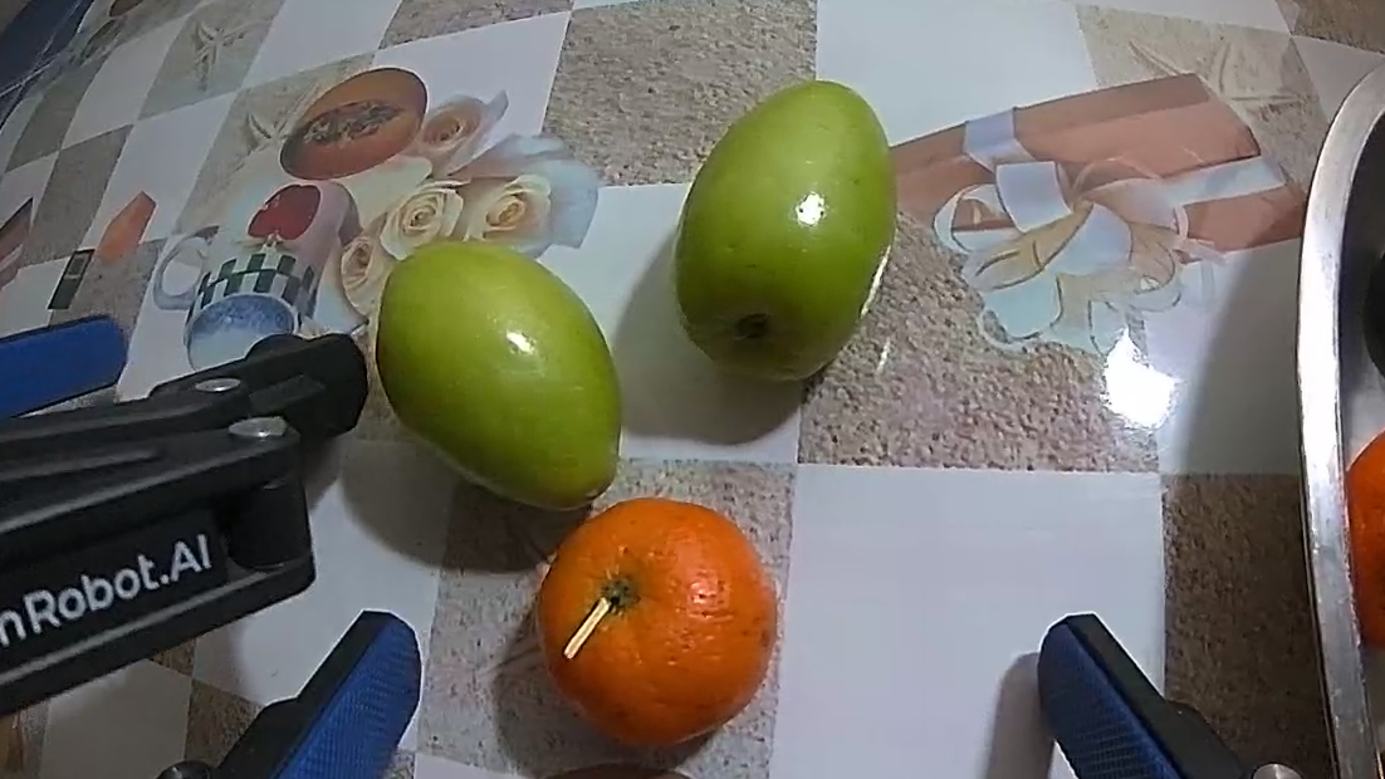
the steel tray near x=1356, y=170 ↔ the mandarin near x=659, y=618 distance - 14.4 cm.
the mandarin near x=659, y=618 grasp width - 3.4 cm.
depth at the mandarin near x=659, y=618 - 10.0 cm.
